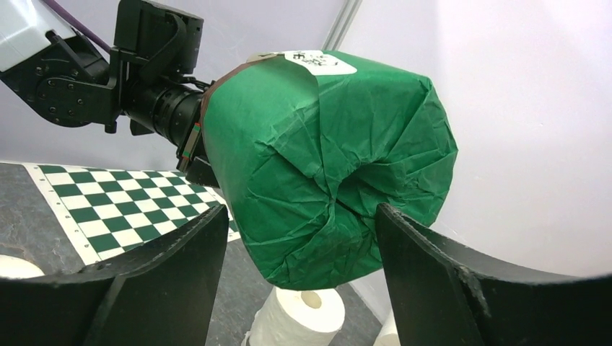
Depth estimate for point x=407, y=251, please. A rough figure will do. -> 105 mm.
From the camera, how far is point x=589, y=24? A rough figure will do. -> 479 mm.
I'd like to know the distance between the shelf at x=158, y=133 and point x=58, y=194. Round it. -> Not visible.
